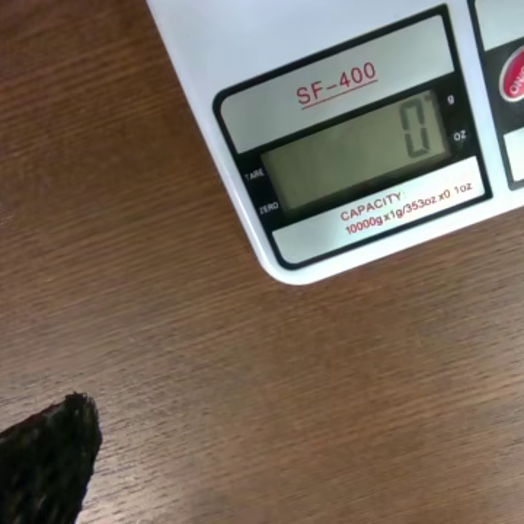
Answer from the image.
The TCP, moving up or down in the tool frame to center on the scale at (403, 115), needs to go 5.1 cm up.
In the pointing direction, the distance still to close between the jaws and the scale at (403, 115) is 6.8 cm.
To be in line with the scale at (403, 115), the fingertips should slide 2.2 cm to the right.
